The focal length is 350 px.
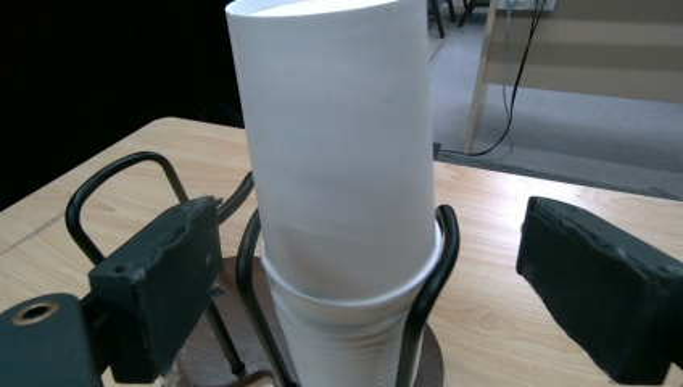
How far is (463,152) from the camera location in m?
1.597

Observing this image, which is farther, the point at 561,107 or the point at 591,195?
the point at 561,107

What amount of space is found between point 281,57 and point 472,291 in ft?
0.800

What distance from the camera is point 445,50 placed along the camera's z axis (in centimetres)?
266.8

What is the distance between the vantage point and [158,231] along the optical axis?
7.4 centimetres

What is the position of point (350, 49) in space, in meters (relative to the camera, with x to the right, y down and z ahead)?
(0.002, -0.033, 0.080)

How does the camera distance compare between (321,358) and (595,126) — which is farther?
(595,126)

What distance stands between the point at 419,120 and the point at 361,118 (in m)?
0.020

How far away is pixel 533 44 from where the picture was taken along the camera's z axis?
1.201 m

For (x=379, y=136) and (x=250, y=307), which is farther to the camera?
(x=250, y=307)

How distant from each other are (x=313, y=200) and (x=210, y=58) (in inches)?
55.90

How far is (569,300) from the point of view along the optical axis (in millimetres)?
76

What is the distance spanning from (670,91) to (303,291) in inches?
61.06

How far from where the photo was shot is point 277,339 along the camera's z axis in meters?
0.235

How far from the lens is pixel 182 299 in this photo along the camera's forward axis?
0.241ft

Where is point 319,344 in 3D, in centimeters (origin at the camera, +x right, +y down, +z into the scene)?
(-0.8, 5.9, 13.7)

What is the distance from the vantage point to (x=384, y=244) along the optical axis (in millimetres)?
111
